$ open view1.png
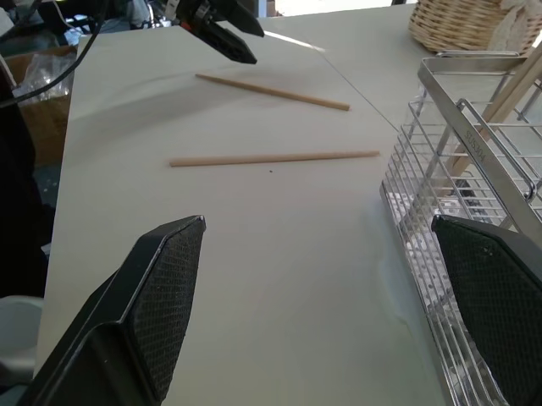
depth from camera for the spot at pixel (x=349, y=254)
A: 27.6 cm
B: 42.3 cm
A
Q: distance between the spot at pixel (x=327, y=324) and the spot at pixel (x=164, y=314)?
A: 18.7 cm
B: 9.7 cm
A
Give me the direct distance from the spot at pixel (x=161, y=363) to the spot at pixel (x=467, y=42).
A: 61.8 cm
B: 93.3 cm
A
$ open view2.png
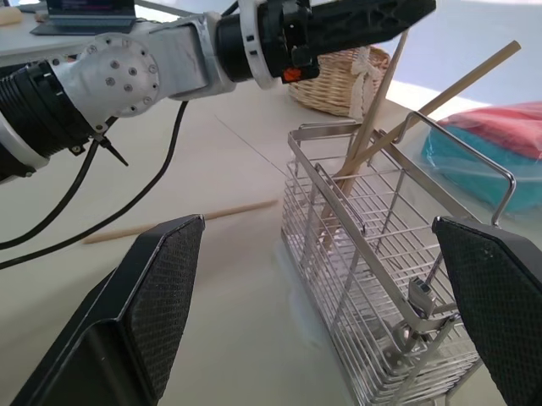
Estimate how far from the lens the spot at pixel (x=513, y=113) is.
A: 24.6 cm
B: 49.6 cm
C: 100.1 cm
B
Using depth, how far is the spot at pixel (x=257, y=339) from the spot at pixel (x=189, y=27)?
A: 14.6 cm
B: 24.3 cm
B
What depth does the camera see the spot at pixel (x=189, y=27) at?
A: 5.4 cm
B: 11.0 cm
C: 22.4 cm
C
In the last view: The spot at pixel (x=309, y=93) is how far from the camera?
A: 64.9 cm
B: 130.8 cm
A
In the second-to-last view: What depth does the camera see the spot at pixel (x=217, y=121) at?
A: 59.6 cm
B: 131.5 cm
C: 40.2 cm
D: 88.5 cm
C
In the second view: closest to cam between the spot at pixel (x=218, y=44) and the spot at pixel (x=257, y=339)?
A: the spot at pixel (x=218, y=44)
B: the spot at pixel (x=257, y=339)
A
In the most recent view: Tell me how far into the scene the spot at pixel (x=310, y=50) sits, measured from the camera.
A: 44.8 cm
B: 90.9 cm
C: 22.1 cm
C
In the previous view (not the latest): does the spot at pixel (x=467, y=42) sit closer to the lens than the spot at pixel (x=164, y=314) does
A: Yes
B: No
B
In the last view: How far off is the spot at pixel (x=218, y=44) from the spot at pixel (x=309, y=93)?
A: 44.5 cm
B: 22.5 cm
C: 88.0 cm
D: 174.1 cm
A
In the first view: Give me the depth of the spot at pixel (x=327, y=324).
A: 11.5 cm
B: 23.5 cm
B
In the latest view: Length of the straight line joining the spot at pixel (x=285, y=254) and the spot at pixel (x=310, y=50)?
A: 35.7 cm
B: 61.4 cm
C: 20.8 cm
C
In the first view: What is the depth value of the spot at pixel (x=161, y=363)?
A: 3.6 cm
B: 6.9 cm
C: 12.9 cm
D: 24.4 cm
B
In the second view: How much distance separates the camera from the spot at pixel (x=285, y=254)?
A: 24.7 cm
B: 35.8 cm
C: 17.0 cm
B
